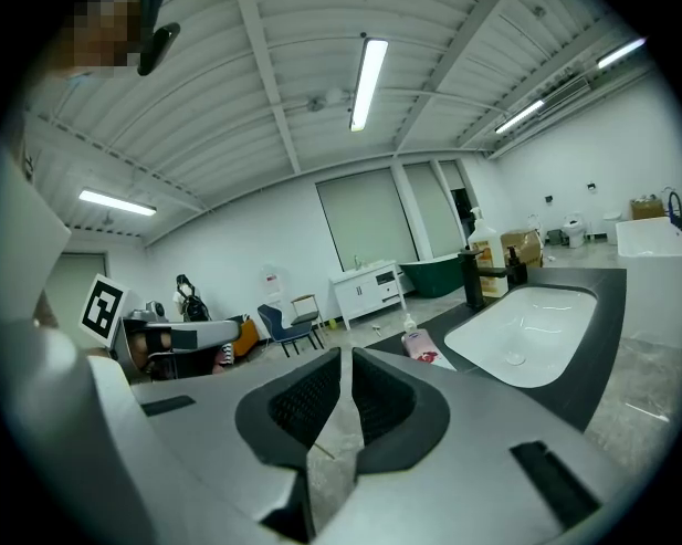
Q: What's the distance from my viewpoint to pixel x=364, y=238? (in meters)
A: About 3.05 m.
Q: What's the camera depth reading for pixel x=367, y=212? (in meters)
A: About 3.06 m.
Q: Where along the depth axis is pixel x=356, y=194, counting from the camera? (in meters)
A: About 3.04 m.
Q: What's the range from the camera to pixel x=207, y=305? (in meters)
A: About 2.73 m.
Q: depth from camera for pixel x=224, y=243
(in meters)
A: About 2.73 m.
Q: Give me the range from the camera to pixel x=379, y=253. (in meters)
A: About 3.08 m.
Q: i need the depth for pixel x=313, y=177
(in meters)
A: About 2.85 m.
